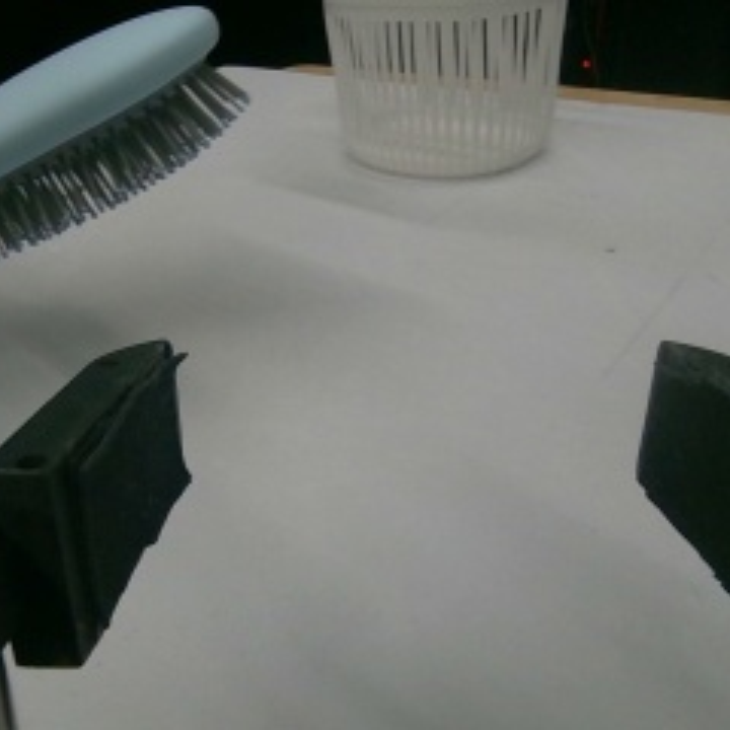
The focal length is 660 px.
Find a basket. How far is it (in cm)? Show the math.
Location: (445, 65)
Endpoints: (339, 88), (555, 88)
Apparent size = 555 - 339 = 216 px
Physical size ≈ 11.6 cm
Distance = focal length × physical size / apparent size = 660 × 11.6 / 216 = 35.4 cm
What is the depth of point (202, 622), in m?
0.159
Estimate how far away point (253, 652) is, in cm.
15.2
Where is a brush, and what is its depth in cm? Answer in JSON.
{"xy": [95, 123], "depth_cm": 20.0}
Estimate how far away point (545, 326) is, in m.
0.243
